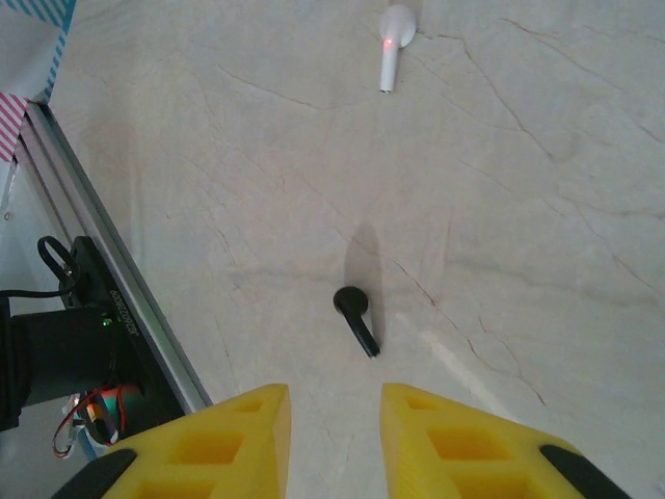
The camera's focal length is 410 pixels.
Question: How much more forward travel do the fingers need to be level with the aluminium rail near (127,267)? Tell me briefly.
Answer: 20.8cm ahead.

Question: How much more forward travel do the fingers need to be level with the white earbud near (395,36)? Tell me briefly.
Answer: 11.9cm ahead.

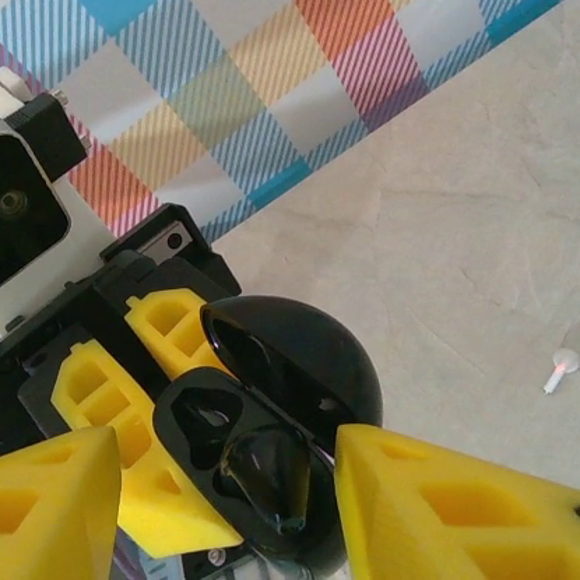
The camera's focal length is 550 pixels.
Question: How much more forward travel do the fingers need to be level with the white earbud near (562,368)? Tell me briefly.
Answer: 22.3cm ahead.

